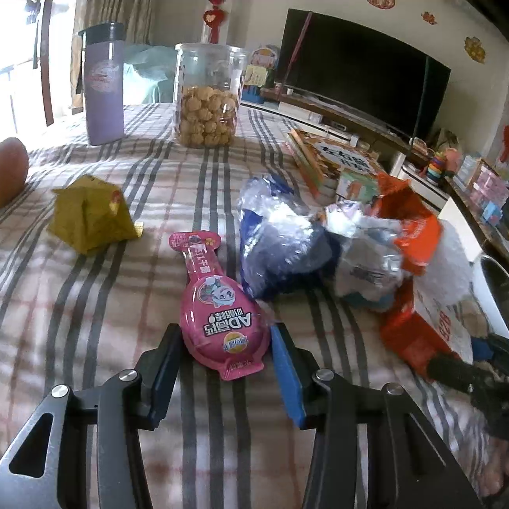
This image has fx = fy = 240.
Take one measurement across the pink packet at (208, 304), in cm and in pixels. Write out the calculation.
Real size ≈ 3.6 cm
Edge pixels: (180, 318), (242, 290)
Size in the image = √((242 − 180)² + (318 − 290)²) = 68 px
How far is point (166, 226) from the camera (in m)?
0.18
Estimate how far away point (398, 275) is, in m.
0.12
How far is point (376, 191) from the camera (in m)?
0.20
